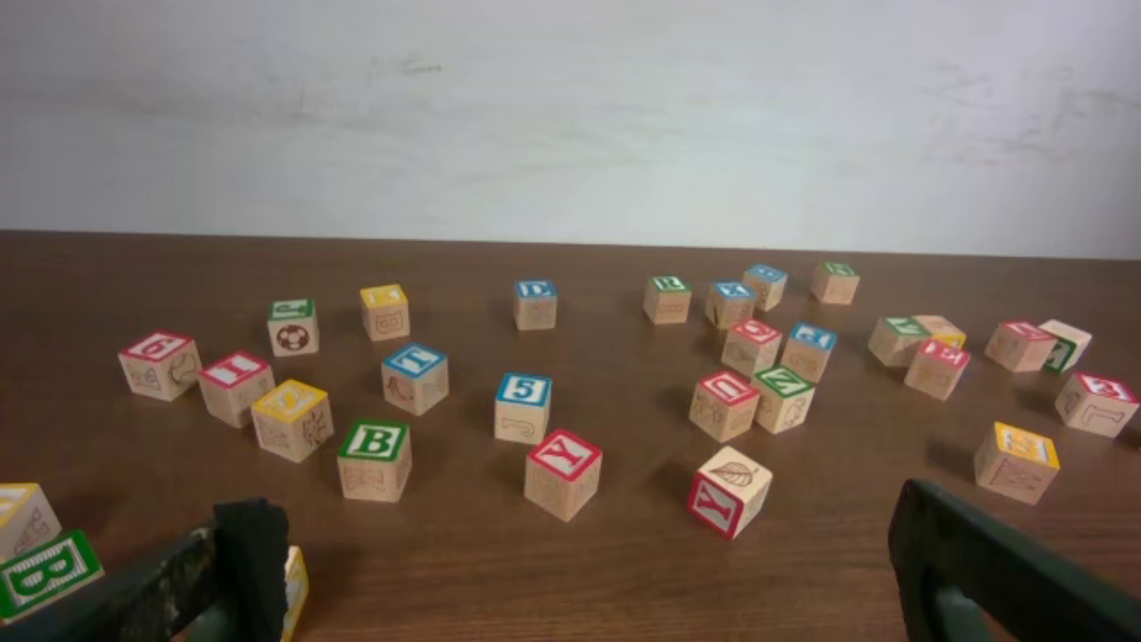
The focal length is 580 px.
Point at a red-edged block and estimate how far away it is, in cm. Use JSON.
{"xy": [564, 460], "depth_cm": 30.3}
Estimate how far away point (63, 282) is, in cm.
48.2
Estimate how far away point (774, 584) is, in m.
0.28
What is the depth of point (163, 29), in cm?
48.9
